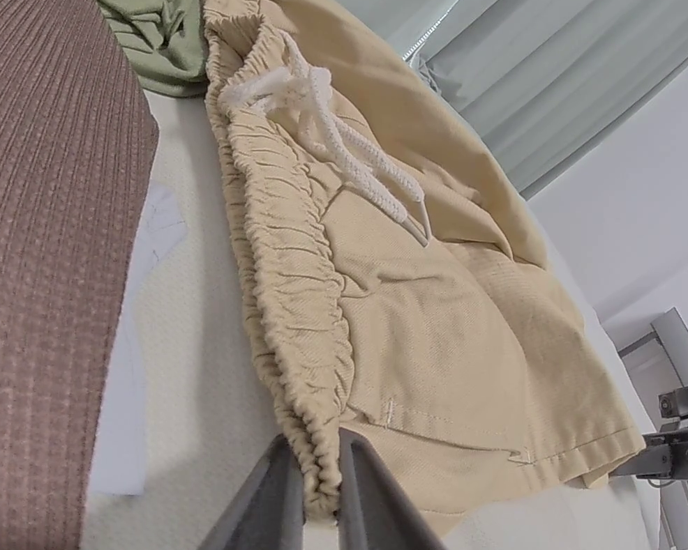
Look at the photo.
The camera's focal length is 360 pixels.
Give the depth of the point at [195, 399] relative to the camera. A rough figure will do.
3 inches

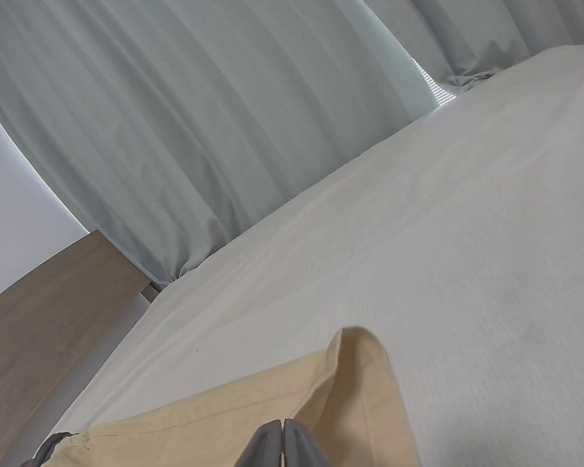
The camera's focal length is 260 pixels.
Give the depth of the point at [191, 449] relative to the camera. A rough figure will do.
6 inches

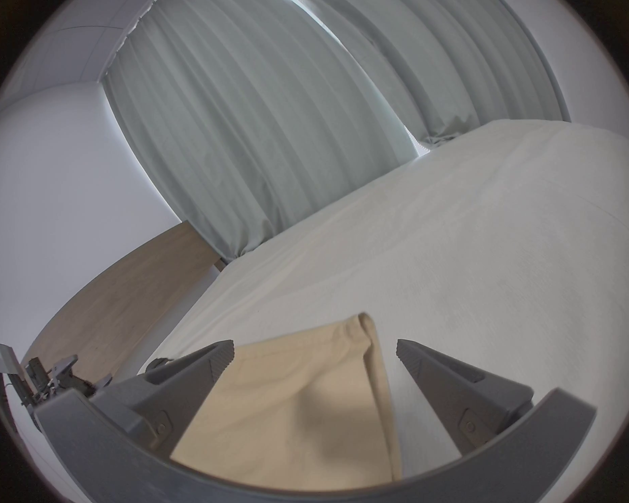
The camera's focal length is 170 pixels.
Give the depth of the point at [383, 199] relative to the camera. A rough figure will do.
20 inches

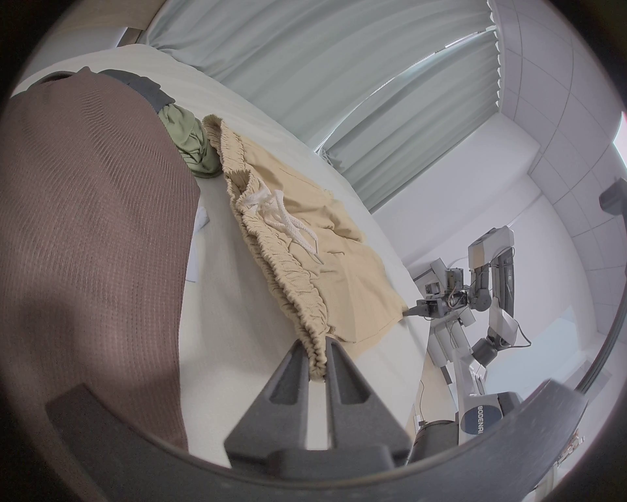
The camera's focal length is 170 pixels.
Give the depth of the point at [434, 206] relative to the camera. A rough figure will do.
76 inches

